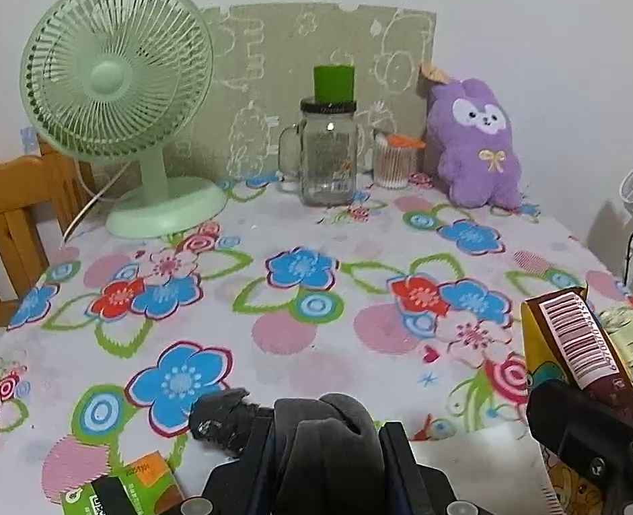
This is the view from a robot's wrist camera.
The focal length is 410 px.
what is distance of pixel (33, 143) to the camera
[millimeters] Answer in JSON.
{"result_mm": 564}

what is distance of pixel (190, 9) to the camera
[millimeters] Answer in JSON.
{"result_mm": 360}

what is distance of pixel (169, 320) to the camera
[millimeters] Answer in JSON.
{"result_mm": 357}

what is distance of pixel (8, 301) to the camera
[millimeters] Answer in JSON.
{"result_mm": 690}

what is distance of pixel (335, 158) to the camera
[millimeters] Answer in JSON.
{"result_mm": 526}

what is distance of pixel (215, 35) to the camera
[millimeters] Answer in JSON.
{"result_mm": 553}

